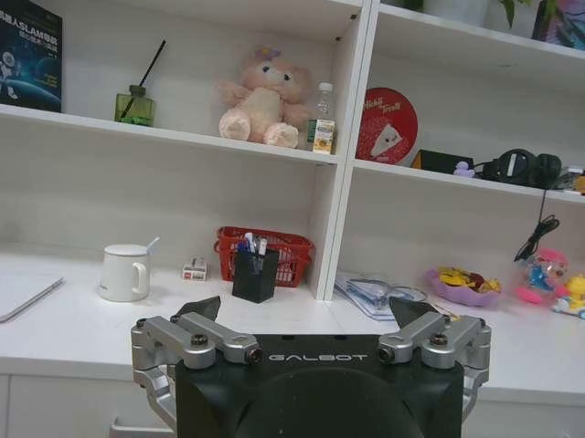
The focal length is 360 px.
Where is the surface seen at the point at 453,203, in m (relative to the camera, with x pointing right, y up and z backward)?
(0.525, 0.058, -1.130)

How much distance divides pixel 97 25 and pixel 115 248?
0.634m

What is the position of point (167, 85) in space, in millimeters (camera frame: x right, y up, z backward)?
(-330, 376, -974)

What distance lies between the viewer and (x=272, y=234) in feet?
3.458

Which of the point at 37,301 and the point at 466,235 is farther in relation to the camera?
the point at 466,235

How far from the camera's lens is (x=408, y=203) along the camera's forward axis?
1112 millimetres

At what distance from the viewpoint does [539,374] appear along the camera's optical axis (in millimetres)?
636

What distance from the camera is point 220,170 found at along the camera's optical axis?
1025 mm

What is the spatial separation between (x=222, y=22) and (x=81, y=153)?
52.4 centimetres

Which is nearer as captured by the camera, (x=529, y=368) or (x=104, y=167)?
(x=529, y=368)

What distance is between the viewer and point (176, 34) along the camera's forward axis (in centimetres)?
95.7

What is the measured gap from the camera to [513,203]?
112.7cm

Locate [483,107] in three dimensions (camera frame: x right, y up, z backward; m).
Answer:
(0.601, 0.356, -1.095)

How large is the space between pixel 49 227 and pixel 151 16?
0.639 m

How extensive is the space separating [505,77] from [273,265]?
2.925 ft

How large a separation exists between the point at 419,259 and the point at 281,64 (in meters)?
0.722

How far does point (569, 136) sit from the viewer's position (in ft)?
3.772

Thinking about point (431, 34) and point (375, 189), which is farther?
point (375, 189)

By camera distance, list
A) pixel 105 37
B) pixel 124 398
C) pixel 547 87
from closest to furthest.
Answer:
1. pixel 124 398
2. pixel 105 37
3. pixel 547 87

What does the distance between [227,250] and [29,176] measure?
59.1 centimetres

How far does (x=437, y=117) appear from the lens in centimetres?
108.2

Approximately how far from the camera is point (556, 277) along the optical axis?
108.6cm

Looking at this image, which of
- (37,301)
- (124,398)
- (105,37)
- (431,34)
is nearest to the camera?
(124,398)
